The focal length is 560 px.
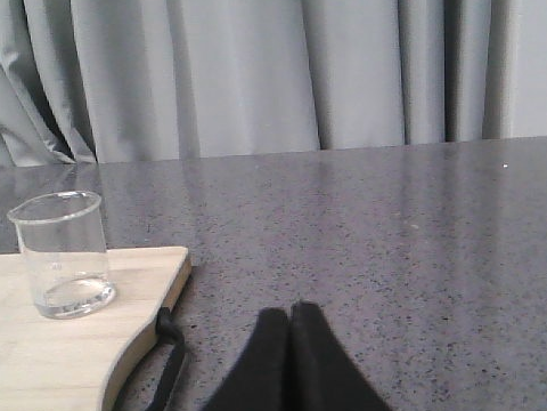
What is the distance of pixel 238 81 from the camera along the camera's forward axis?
700mm

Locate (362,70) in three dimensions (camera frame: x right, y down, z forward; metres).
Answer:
(0.111, -0.168, 0.689)

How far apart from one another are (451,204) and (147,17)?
44.1 cm

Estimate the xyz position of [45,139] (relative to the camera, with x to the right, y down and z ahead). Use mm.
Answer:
(-293, -85, 733)

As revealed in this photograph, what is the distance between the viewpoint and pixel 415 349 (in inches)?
11.69

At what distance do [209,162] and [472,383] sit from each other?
492mm

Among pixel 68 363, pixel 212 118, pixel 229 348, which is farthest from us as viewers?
pixel 212 118

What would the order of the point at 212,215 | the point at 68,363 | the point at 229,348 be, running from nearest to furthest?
the point at 68,363 < the point at 229,348 < the point at 212,215

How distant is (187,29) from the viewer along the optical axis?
0.69 meters

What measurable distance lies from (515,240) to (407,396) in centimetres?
20.5

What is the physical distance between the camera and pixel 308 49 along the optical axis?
27.47 inches

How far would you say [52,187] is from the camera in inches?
25.58

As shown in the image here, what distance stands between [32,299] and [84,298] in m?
0.03

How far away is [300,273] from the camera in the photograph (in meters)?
0.39

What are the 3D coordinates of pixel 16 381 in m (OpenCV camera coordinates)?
(-0.120, 0.083, 0.271)

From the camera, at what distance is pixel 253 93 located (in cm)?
69.9

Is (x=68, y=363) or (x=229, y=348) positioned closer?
(x=68, y=363)

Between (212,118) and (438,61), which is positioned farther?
(212,118)

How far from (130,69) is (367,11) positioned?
30.5 cm

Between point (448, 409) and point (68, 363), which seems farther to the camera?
point (68, 363)

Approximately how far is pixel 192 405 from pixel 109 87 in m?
0.53

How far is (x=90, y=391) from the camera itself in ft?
0.85

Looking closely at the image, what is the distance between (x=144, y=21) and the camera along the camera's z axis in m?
0.70
